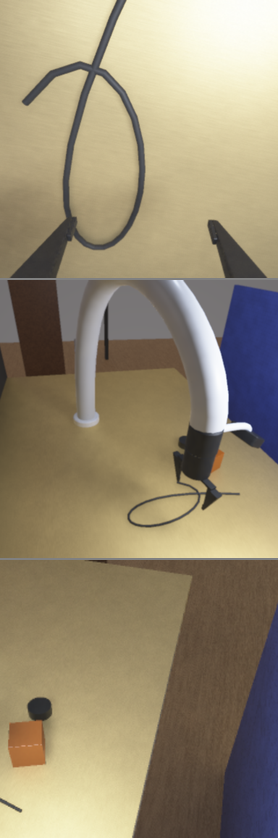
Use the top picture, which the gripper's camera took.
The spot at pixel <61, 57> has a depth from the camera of 186 mm.
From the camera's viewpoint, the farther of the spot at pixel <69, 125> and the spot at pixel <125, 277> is the spot at pixel <125, 277>.
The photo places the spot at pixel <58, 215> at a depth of 261 mm.
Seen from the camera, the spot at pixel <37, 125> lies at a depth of 213 mm.
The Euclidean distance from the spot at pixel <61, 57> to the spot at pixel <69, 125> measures 55 mm.
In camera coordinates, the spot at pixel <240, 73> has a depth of 187 mm.
